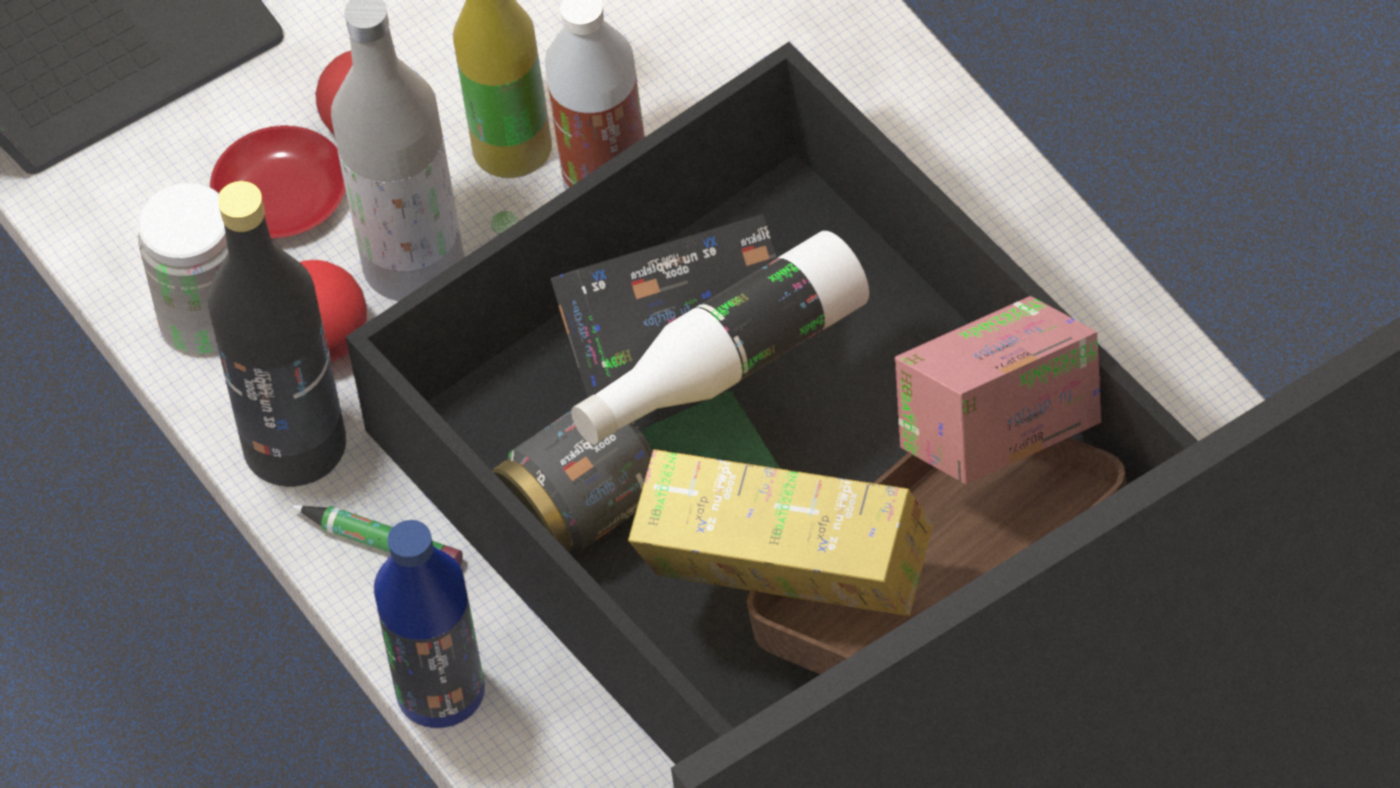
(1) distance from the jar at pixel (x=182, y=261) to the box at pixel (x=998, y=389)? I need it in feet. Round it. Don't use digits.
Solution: two feet
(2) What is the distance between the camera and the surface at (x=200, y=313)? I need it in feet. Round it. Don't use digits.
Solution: fifteen feet
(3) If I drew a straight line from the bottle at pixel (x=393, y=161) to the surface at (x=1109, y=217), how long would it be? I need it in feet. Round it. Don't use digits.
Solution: four feet
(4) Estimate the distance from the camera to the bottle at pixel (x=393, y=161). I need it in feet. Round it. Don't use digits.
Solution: fifteen feet
